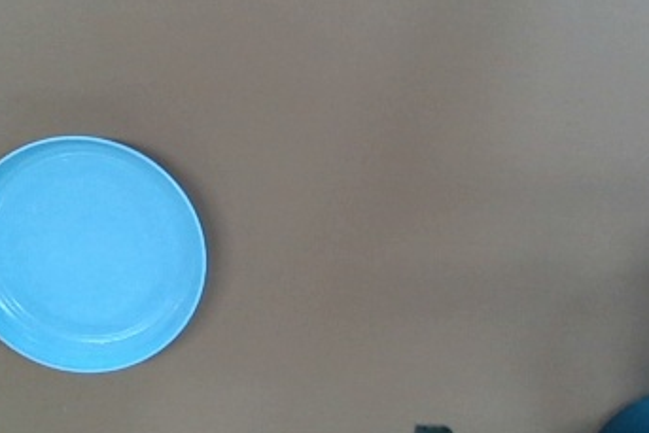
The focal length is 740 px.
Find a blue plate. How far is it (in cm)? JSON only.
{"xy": [82, 244], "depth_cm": 60.0}
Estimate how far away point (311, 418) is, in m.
0.64
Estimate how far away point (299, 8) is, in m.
0.56
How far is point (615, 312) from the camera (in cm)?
61.8
